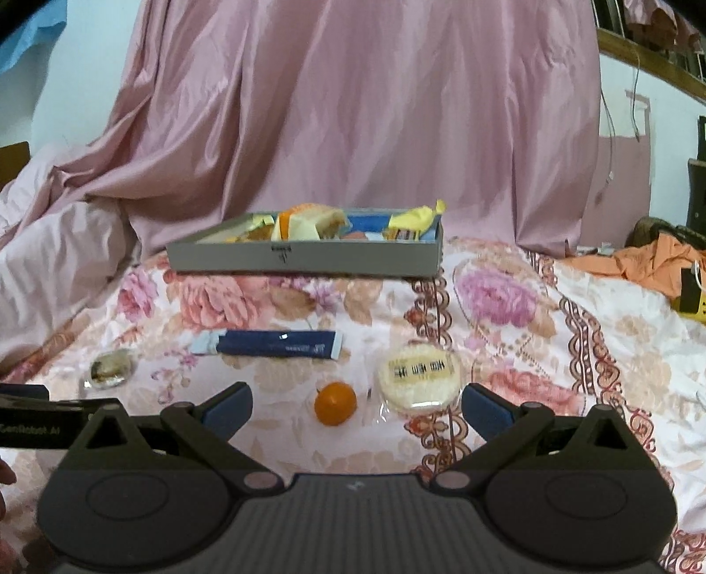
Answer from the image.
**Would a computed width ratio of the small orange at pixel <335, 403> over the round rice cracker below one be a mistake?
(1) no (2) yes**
(1)

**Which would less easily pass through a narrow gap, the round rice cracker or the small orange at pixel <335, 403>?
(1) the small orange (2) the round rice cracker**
(2)

